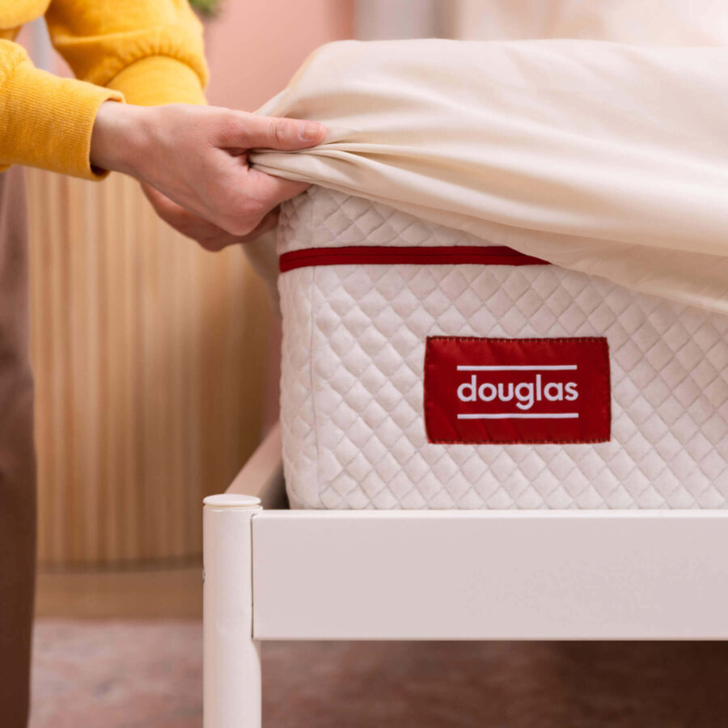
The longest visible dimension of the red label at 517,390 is 13 centimeters.
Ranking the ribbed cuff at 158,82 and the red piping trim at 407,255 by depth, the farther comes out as the ribbed cuff.
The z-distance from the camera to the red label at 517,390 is 82 centimeters.
